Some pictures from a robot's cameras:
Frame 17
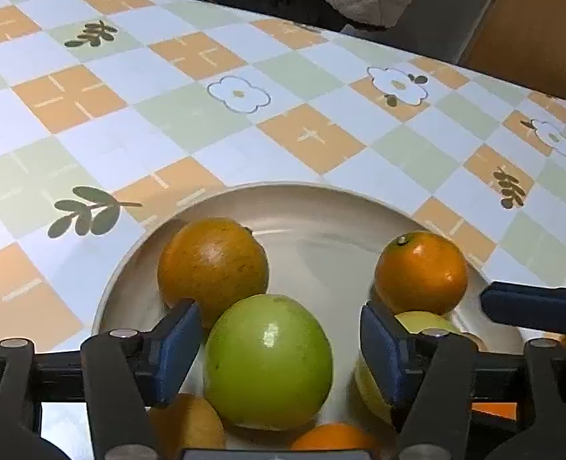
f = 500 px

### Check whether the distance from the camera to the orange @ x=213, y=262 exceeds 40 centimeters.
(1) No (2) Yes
1

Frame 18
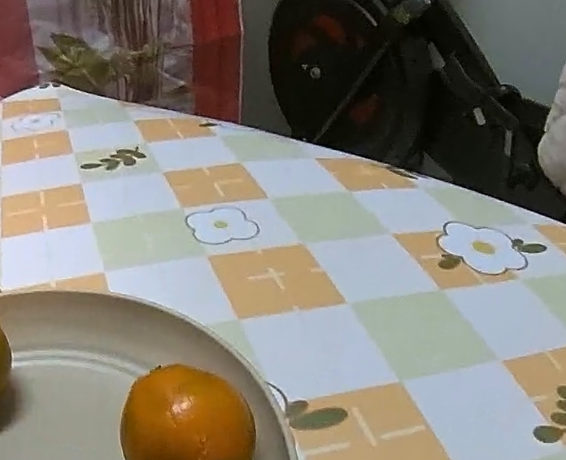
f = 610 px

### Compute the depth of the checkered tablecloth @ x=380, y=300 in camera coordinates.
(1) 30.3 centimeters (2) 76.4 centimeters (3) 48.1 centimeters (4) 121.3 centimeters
1

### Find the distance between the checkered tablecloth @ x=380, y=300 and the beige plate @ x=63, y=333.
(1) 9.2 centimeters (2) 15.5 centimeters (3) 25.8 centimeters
2

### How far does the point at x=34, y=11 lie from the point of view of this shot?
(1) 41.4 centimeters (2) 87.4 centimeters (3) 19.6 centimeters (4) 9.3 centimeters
2

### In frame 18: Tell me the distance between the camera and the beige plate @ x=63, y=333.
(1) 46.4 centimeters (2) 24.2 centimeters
2

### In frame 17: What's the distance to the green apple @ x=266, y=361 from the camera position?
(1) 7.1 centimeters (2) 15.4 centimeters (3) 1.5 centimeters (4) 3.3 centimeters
2

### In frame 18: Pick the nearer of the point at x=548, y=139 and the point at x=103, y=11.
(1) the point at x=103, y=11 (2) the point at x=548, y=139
2

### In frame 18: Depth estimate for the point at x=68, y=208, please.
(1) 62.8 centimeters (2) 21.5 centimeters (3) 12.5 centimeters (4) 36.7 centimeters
4

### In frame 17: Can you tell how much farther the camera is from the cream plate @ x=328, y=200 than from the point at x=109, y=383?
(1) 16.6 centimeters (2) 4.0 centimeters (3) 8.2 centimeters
1

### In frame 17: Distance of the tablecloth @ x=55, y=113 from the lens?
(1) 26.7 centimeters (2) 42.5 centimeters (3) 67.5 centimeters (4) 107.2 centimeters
1

